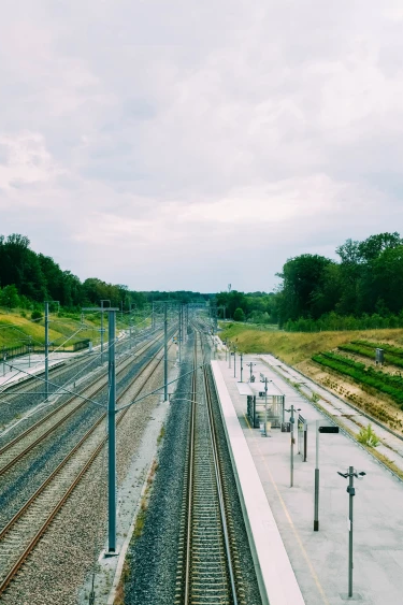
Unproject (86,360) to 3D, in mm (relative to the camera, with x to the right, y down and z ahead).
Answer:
(-14233, 7291, 65479)

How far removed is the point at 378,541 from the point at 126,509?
8795 millimetres

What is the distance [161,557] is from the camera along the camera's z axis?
15.7m

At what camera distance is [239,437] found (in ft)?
97.0

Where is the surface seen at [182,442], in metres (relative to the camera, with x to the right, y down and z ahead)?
(-1.06, 7.68, 28.78)

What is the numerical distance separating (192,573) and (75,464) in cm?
1084

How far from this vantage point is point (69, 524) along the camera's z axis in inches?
697

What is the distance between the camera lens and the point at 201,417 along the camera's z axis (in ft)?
116

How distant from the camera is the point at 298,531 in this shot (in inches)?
684

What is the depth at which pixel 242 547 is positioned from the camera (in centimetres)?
1644

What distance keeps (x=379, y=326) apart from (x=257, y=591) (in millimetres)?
70323

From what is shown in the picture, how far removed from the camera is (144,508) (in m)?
19.4

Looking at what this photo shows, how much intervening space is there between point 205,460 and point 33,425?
38.9 feet

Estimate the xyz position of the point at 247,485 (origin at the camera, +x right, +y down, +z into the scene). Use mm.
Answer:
(1906, 7576, 21676)

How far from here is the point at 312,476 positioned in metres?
23.4

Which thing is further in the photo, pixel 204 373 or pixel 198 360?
pixel 198 360

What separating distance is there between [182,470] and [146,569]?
8.90 metres

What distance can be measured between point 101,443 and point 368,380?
28.4 metres

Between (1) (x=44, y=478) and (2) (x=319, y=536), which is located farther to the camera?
(1) (x=44, y=478)

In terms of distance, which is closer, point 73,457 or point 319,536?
point 319,536

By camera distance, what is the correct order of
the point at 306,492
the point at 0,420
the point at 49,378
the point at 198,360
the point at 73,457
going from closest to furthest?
the point at 306,492, the point at 73,457, the point at 0,420, the point at 49,378, the point at 198,360

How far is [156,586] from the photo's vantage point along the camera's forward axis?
46.3 ft

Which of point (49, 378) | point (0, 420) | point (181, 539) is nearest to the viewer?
point (181, 539)
